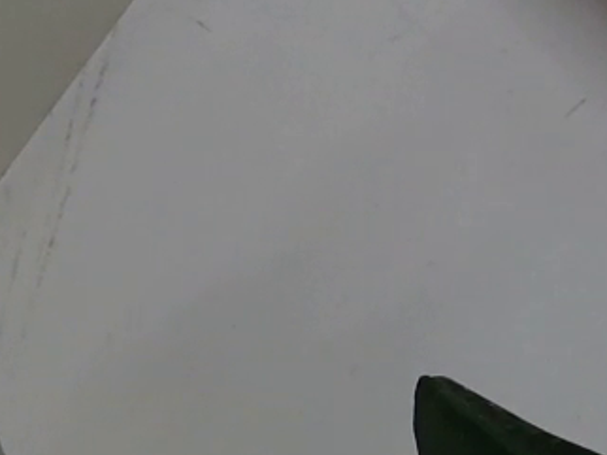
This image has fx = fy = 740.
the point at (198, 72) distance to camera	457 mm
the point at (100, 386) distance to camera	446 mm
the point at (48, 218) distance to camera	505 mm
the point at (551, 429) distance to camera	308 mm
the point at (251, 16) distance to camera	444 mm
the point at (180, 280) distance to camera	430 mm
